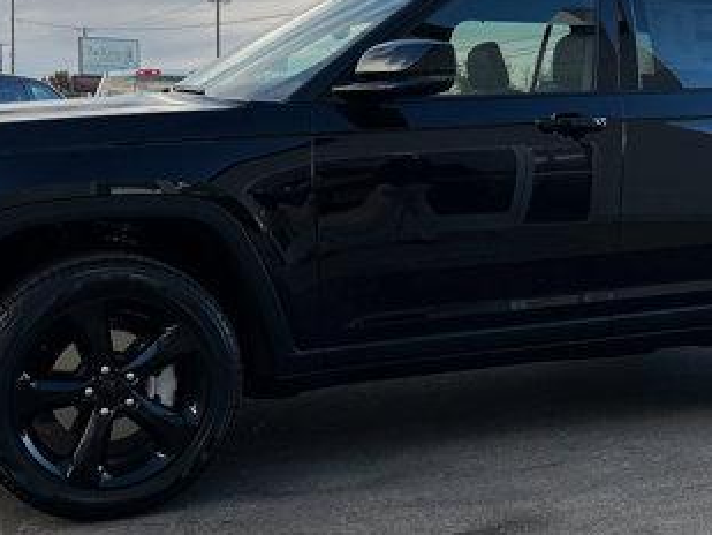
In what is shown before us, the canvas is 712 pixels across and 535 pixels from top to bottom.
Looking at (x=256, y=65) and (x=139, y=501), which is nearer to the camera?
(x=139, y=501)

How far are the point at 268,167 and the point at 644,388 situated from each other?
256cm

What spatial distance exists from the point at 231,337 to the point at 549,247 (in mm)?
1223

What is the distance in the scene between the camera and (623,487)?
395 cm

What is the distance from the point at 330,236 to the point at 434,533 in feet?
3.32

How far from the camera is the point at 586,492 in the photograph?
390cm

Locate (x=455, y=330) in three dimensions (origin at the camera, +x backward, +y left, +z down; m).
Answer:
(-4.00, -0.35, 0.22)

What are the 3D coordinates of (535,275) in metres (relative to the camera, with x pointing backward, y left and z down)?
(-4.10, -0.65, 0.03)

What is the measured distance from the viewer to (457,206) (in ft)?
12.8

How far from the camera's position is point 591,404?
506cm

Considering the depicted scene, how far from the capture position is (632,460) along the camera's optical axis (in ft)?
14.0

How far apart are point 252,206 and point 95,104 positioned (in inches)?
26.6

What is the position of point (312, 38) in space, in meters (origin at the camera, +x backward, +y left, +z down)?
(-4.27, 0.17, -0.87)

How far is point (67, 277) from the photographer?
3.47 metres

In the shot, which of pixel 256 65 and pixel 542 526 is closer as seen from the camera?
pixel 542 526

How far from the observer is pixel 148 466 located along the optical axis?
3655mm

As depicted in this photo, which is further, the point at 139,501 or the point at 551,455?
the point at 551,455

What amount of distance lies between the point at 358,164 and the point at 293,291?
1.55 feet

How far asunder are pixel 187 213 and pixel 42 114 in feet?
1.85

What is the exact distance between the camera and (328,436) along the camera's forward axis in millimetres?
4599

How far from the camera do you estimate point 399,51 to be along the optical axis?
11.9ft
